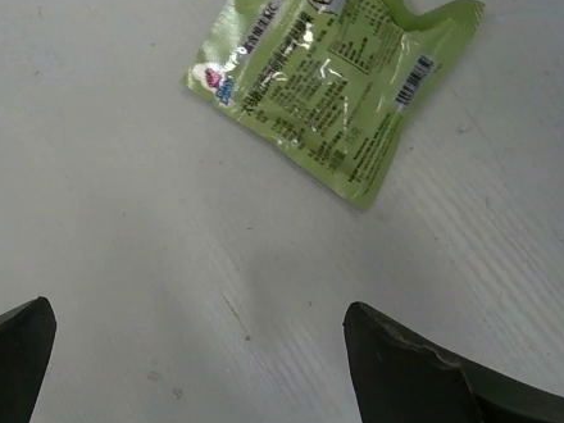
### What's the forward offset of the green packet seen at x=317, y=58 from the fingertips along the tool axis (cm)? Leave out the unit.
12.4

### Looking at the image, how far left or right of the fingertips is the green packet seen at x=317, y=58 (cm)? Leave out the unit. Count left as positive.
-4.8

